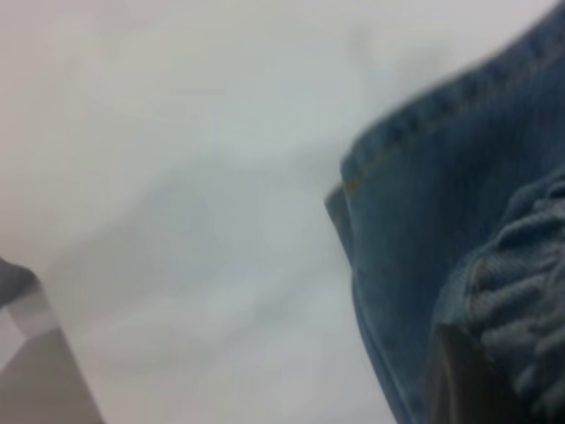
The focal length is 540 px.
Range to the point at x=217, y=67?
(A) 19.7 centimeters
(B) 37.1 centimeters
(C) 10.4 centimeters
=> B
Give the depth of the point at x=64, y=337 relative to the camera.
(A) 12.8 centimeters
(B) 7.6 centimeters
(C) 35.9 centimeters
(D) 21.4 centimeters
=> C
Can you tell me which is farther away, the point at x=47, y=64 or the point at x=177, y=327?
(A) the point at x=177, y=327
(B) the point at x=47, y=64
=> B
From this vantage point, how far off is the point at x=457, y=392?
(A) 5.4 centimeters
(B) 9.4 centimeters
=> B
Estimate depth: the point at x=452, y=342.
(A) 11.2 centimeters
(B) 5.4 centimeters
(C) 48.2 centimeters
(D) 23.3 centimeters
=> A
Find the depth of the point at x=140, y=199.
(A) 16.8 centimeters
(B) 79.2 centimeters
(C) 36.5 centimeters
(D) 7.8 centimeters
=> C
